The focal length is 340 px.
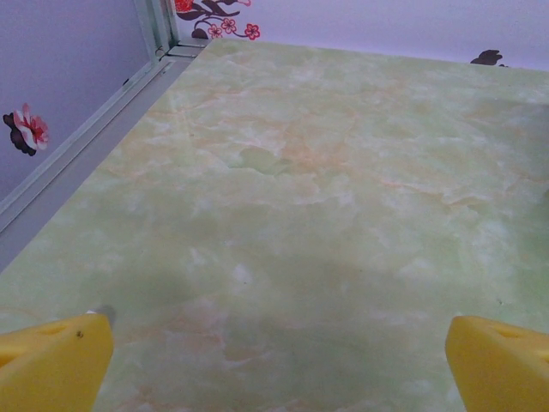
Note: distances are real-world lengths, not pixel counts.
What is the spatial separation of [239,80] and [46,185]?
0.197m

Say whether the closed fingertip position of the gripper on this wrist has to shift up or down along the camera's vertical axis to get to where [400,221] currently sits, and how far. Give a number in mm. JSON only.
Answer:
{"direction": "up", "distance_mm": 20}

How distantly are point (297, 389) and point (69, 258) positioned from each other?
0.146 meters

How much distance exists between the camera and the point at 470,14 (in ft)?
1.191

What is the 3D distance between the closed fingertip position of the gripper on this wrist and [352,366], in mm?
83

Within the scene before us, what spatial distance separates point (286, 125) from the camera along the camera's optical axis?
285 millimetres

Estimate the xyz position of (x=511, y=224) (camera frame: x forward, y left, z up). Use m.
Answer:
(0.212, -0.151, -0.012)

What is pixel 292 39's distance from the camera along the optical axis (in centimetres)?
42.5

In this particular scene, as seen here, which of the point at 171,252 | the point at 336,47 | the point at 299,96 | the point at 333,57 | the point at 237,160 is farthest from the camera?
the point at 336,47

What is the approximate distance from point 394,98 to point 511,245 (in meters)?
0.172

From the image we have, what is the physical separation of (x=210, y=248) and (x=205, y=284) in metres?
0.024

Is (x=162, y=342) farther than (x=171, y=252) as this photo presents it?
No

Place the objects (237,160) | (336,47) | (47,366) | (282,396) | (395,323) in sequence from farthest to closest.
1. (336,47)
2. (237,160)
3. (395,323)
4. (282,396)
5. (47,366)

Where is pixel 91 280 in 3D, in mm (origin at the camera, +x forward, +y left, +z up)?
(185, 101, -41)

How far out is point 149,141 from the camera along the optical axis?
27.0 centimetres

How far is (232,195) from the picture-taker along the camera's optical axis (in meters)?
0.229

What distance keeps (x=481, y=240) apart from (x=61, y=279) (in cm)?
24.6

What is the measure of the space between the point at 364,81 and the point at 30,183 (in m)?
0.321

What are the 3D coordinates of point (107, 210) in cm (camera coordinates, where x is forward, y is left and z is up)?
(21.9, 10.9, -0.3)

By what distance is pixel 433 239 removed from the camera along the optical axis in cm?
20.5

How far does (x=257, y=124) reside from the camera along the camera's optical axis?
0.287m

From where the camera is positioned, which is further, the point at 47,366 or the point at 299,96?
the point at 299,96

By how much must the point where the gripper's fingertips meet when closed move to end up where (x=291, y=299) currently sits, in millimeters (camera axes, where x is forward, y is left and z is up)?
(83, -8, -20)

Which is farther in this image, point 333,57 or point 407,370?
point 333,57

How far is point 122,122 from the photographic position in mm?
308

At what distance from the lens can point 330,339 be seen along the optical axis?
16.4 centimetres

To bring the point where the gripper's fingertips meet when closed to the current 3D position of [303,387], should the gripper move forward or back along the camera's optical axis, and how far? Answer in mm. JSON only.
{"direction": "forward", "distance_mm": 54}
